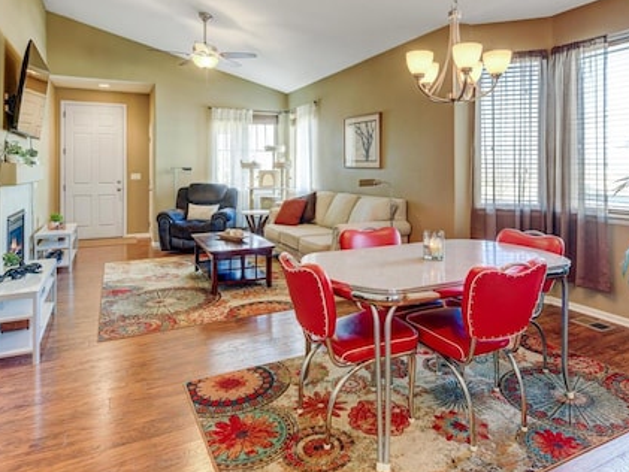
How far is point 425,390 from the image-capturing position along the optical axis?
2.57 metres

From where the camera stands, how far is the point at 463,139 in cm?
423

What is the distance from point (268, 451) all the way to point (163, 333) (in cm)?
174

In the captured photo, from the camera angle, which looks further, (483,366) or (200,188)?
(200,188)

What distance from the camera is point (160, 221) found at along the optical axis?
21.9 ft

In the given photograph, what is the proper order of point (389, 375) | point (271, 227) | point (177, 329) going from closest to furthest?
point (389, 375) < point (177, 329) < point (271, 227)

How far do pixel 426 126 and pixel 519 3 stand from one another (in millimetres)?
1441

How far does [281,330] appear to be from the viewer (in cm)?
353

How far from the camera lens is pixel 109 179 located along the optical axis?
8.00 m

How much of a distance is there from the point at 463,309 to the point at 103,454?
1.73 meters

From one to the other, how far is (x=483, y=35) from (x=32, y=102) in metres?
4.41

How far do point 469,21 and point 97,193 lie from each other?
676cm

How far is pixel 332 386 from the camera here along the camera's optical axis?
2.62 meters

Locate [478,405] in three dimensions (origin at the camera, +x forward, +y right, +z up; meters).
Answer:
(2.38, 0.90, -0.91)

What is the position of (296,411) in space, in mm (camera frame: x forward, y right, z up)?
(2368, -87, -914)

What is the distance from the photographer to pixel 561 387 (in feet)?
8.31

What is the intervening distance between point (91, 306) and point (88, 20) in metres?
4.68

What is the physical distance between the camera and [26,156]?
173 inches

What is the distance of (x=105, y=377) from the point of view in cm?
282

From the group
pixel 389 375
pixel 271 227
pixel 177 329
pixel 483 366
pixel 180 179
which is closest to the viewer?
pixel 389 375

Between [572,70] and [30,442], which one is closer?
[30,442]

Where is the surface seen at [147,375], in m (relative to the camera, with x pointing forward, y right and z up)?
(2.83, -1.03, -0.85)

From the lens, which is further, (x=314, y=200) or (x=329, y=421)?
(x=314, y=200)
